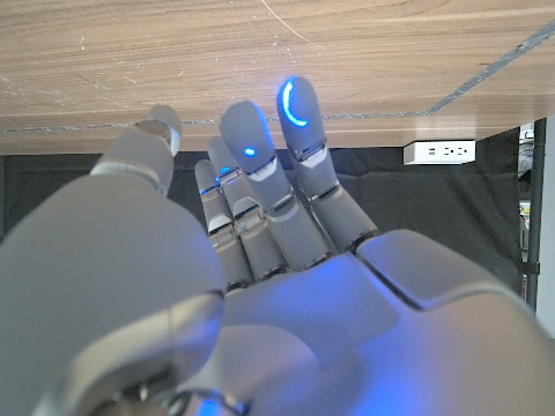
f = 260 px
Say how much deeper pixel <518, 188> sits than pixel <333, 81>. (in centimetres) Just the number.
30.6
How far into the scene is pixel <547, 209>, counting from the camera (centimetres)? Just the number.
59.3
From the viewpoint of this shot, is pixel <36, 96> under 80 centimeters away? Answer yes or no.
yes
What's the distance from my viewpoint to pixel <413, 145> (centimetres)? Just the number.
64.8
